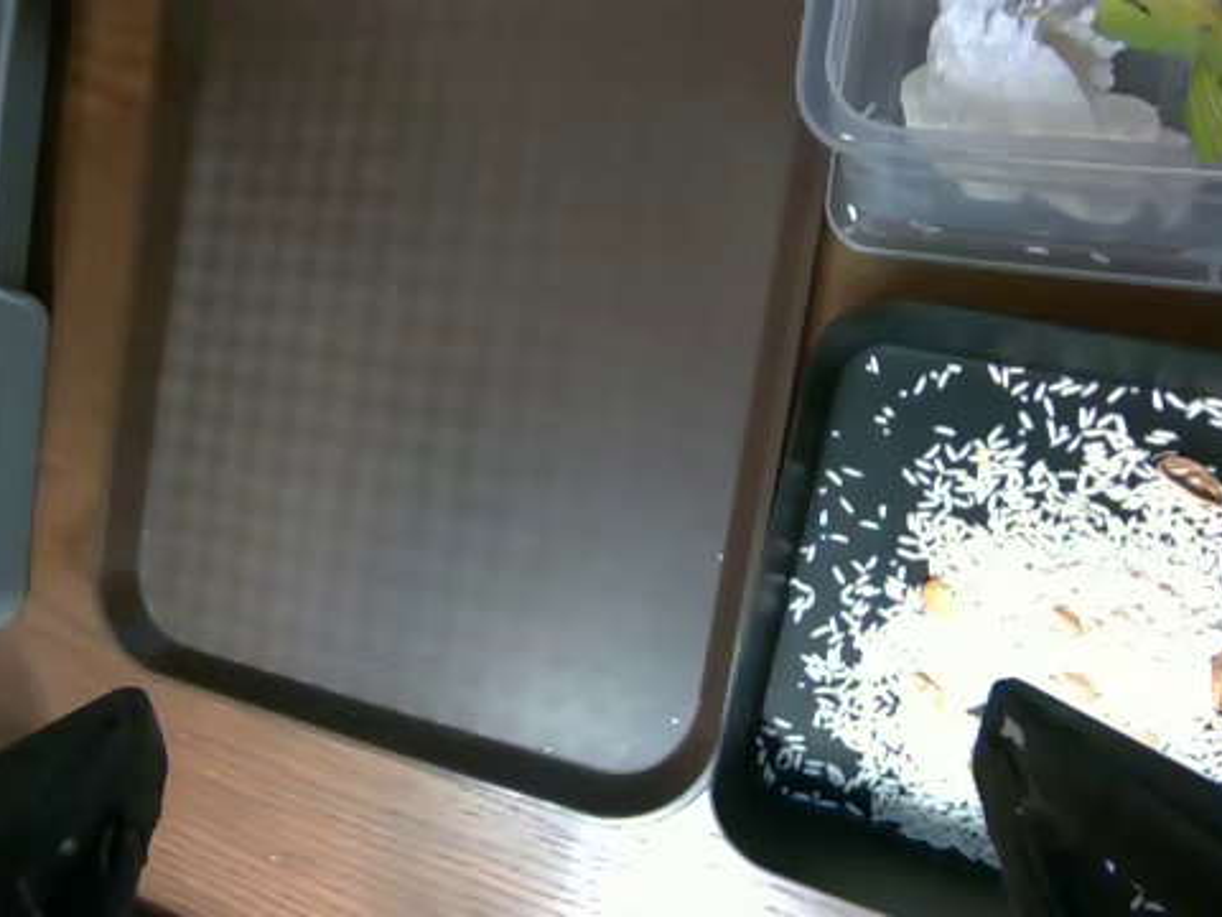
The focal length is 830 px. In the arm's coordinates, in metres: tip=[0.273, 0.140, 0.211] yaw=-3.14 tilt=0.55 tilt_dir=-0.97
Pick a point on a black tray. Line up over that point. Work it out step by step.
Black tray: pixel (823, 849)
Where the gripper would land: (746, 566)
Error right in the picture: about 0.027 m
Error up in the picture: about -0.097 m
Picture right, in the arm's axes = (cos(yaw), sin(yaw)) = (cos(-3.14), sin(-3.14)) = (-1.000, -0.002)
Picture up, in the arm's axes = (-sin(yaw), cos(yaw)) = (0.002, -1.000)
Move = error right * picture right + error up * picture up = 0.027 * (-1.000, -0.002) + (-0.097) * (0.002, -1.000) = (-0.027, 0.097) m
New position = tip + move = (0.273, 0.140) + (-0.027, 0.097) = (0.246, 0.237) m
Distance to move = sqrt((-0.027)^2 + 0.097^2) = 0.101 m
Lined up to begin with (within 0.02 m)? 0.101 >= 0.02, so no
